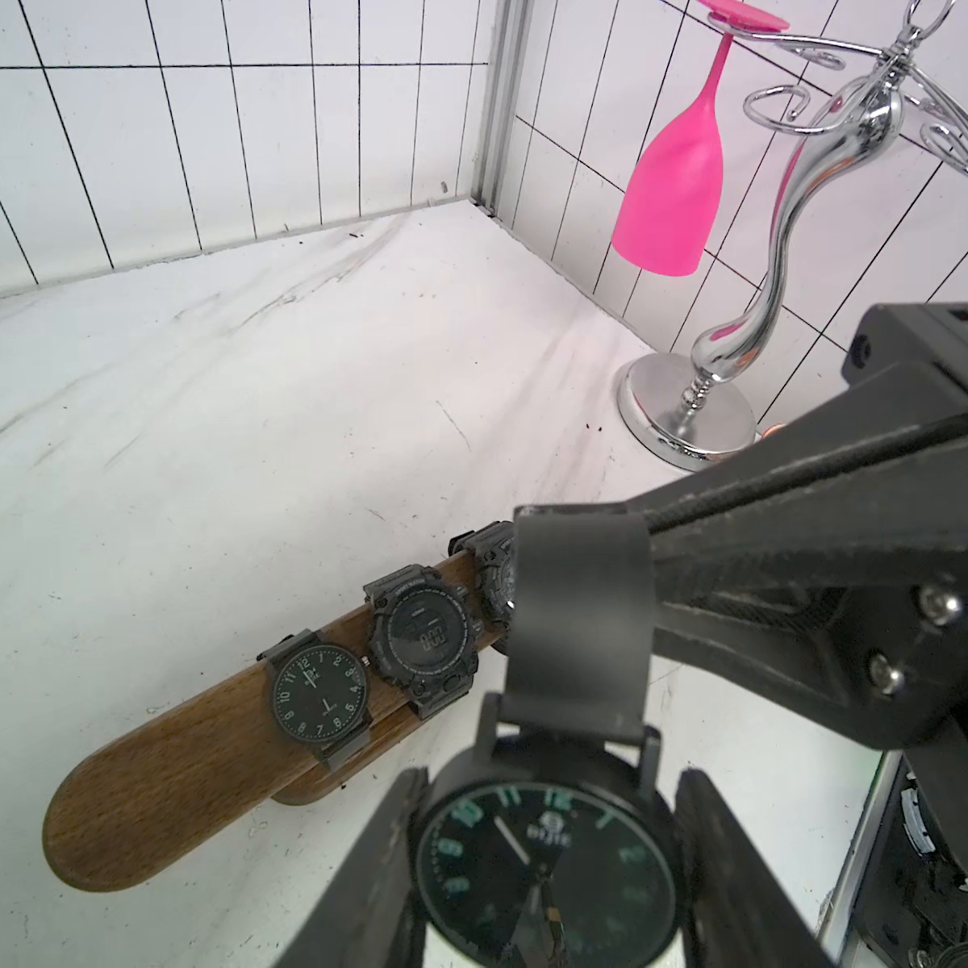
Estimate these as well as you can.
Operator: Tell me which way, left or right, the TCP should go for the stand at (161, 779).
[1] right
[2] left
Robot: 2
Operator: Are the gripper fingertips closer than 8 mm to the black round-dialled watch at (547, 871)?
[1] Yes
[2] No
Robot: 2
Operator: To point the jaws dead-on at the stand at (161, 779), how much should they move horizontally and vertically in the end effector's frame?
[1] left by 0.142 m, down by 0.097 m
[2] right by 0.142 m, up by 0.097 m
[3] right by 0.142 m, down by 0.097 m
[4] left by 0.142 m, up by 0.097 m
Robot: 1
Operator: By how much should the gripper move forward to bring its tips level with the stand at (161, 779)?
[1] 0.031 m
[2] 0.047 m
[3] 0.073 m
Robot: 3
